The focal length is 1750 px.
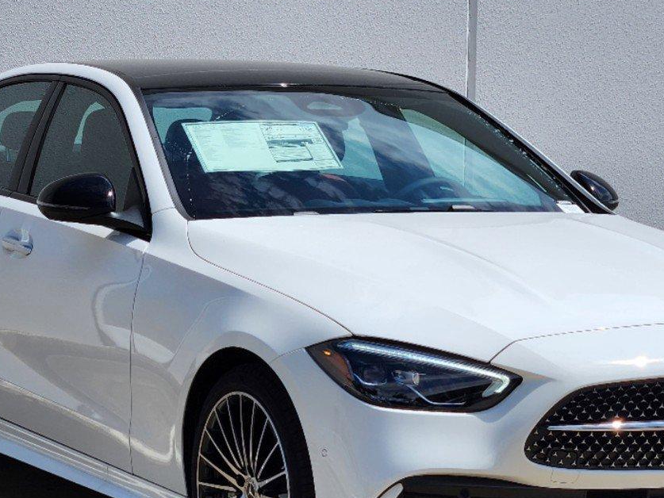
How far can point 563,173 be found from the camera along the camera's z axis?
21.7 ft

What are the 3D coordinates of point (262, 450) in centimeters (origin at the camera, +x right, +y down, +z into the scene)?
(-20, 57, 495)

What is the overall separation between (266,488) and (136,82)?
1835 millimetres

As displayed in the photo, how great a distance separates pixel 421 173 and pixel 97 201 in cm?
122

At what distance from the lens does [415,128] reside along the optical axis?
6.48 metres

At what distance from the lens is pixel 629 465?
4.70 m

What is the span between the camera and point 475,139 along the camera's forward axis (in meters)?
6.69

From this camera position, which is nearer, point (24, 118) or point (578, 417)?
point (578, 417)

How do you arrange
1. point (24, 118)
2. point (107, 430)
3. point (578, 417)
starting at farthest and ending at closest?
1. point (24, 118)
2. point (107, 430)
3. point (578, 417)

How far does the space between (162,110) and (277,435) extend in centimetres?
160

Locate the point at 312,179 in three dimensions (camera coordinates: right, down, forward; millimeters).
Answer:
(-64, -232, 5886)

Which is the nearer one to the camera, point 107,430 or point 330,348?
point 330,348

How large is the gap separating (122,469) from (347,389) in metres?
1.27

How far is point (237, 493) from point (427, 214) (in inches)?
50.3

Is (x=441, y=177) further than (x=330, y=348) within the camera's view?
Yes

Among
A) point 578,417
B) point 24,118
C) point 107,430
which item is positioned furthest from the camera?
point 24,118

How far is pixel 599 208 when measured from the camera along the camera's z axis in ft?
21.2

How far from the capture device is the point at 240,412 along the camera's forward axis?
500 centimetres

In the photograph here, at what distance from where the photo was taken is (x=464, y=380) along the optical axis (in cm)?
463

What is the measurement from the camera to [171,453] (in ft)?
17.5

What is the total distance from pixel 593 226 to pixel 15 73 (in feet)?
8.09

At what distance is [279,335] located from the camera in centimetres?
484

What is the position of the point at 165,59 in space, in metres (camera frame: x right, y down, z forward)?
(-0.63, -0.71, 6.66)
